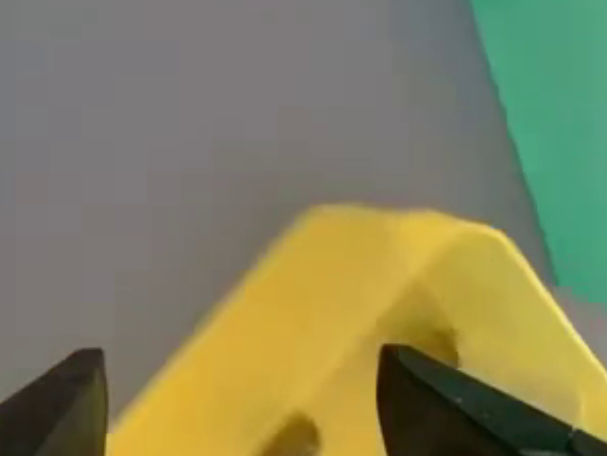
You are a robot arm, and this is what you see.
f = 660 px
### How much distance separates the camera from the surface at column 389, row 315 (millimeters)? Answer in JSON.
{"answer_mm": 251}

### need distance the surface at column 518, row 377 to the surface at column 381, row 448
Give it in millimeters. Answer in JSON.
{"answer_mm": 58}

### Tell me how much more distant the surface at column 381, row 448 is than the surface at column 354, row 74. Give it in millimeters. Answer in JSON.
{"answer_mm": 48}

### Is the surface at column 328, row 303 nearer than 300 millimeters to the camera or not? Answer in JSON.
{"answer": true}

